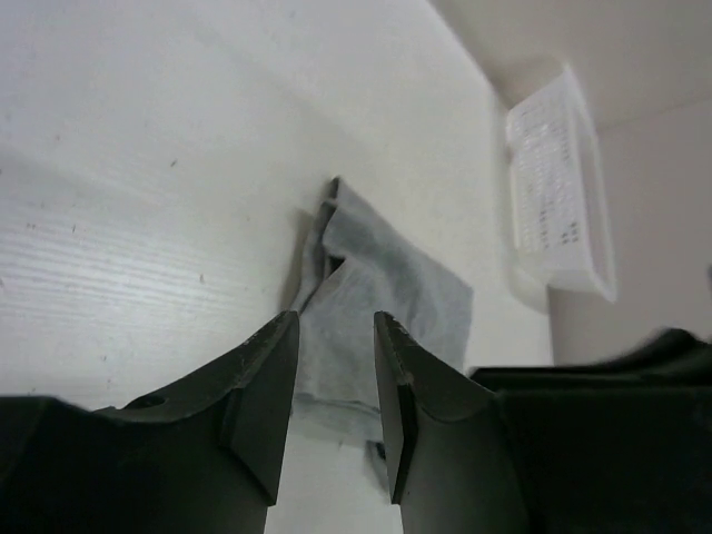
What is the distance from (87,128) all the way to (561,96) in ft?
2.158

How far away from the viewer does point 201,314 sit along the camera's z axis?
0.236 metres

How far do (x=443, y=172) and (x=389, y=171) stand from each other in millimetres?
115

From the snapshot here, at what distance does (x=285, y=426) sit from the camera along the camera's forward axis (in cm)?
13.2

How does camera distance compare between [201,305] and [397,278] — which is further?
[397,278]

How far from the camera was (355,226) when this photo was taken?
31.4 cm

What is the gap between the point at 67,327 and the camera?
18.5 cm

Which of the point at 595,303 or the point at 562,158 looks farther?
the point at 595,303

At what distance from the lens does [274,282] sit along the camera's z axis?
0.280 metres

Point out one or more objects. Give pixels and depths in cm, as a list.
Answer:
- clothes [384, 295]: 34.1 cm

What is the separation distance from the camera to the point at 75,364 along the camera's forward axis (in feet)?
0.609

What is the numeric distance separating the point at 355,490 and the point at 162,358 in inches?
7.01

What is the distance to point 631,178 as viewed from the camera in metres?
0.776

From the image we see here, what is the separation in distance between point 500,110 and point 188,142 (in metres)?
0.595

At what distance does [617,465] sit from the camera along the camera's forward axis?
0.031m

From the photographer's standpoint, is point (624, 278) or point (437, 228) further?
point (624, 278)

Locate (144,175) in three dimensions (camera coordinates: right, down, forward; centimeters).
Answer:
(-10.5, -5.0, 22.2)

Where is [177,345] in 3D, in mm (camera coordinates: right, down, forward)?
(-88, 37, 223)
